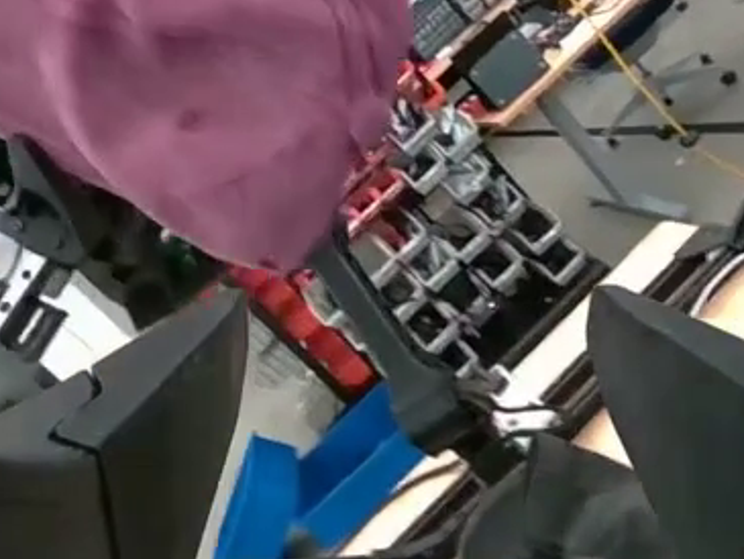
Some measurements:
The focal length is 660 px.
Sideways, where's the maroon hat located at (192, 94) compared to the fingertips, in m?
0.071 m left
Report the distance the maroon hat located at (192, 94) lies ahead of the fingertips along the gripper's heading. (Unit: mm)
approximately 150 mm
